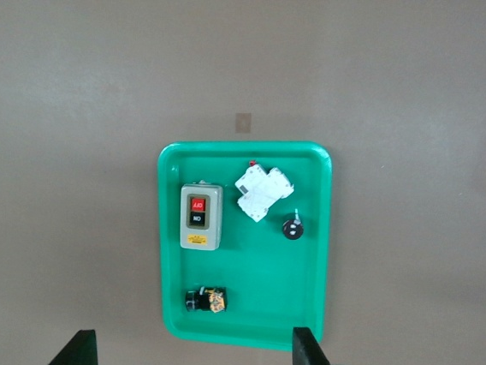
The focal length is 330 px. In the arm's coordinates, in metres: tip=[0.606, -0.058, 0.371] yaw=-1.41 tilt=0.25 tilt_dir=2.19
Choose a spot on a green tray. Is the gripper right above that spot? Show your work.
Green tray: pixel (317, 284)
Spot straight below the gripper: (260, 207)
Error right in the picture ~ 0.086 m
Error up in the picture ~ -0.116 m
Picture right, in the arm's axes = (cos(yaw), sin(yaw)) = (cos(-1.41), sin(-1.41)) = (0.160, -0.987)
Picture up, in the arm's axes = (-sin(yaw), cos(yaw)) = (0.987, 0.160)
Move = error right * picture right + error up * picture up = 0.086 * (0.160, -0.987) + (-0.116) * (0.987, 0.160) = (-0.101, -0.103) m
Target = tip + move = (0.606, -0.058) + (-0.101, -0.103) = (0.505, -0.161) m
Distance to move = sqrt((-0.101)**2 + (-0.103)**2) = 0.144 m
Lined up (within 0.02 m)? 0.144 >= 0.02, so no
